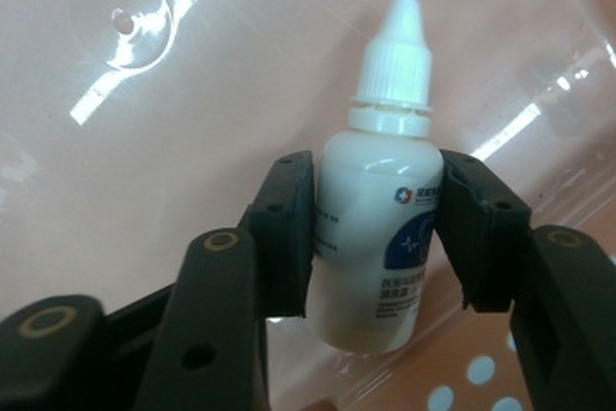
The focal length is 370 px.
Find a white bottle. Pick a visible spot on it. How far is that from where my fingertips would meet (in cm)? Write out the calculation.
Where the fingertips would meet: at (372, 189), depth ≈ 10.8 cm
White bottle: at (379, 180), depth ≈ 8.5 cm
Ahead = object depth - fingertip depth = 8.5 - 10.8 = -2.3 cm
Right of the fingertips ≈ 0.0 cm
Down from the fingertips ≈ -0.1 cm
Distance = √(ahead² + right² + down²) = √((-2.3)² + 0.0² + (-0.1)²) = 2.3 cm
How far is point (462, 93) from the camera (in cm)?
10.5
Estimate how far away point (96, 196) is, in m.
0.110
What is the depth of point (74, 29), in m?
0.098
